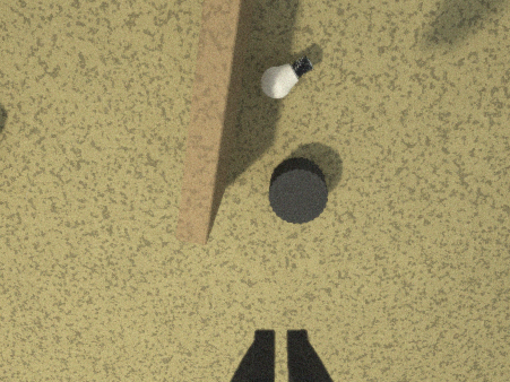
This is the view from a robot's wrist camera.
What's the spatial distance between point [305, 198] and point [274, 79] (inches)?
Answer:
3.1 inches
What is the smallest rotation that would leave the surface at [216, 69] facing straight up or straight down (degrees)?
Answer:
0°
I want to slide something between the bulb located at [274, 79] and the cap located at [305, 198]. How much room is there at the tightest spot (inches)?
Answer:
1.7 inches
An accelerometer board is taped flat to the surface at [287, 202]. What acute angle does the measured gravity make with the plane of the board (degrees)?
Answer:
90°
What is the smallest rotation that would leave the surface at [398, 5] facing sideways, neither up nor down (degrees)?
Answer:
90°
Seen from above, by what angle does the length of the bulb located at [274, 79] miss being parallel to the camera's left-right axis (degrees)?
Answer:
32°
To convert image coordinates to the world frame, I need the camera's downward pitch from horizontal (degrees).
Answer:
68°
